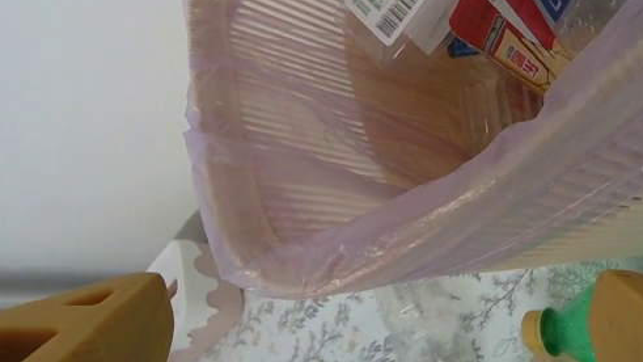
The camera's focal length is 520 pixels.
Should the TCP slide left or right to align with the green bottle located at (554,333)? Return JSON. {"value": "right"}
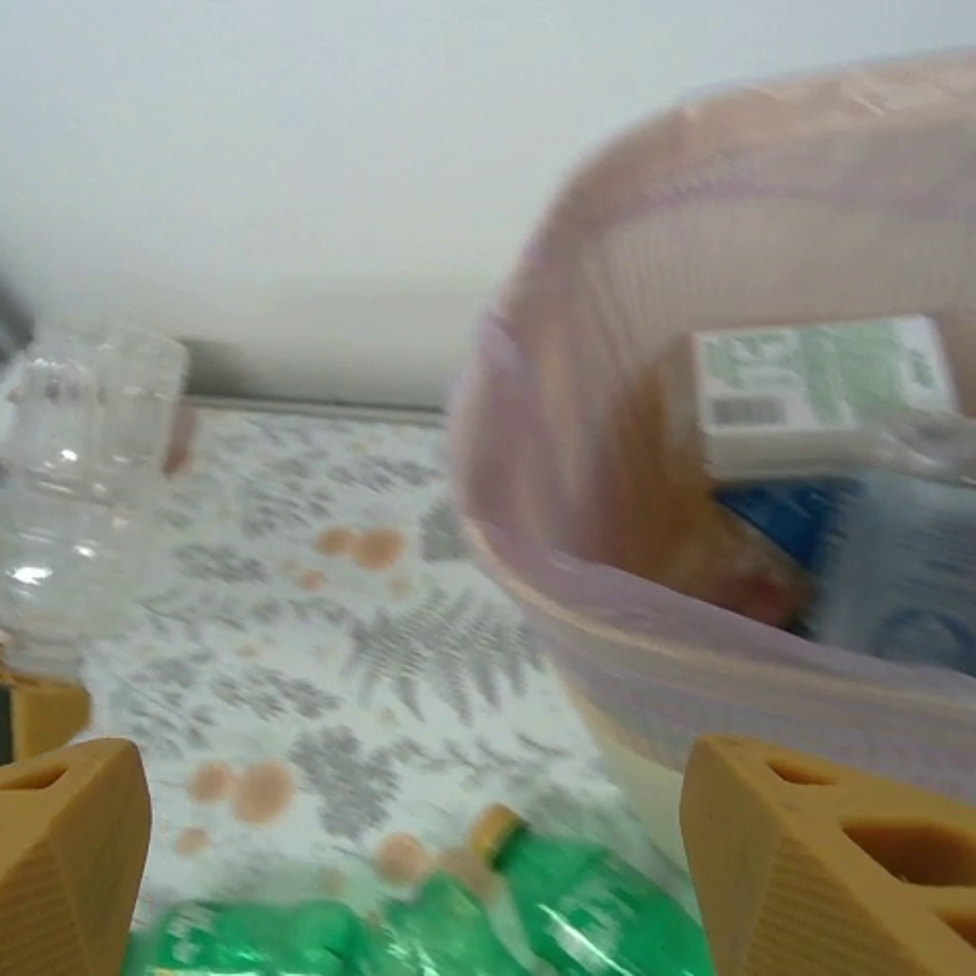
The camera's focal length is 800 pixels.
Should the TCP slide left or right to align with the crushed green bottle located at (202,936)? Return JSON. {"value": "left"}
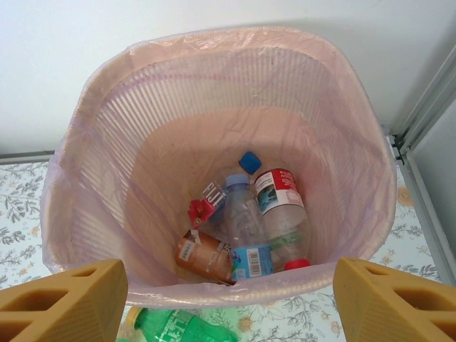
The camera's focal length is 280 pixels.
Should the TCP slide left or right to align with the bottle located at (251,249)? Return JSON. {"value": "right"}
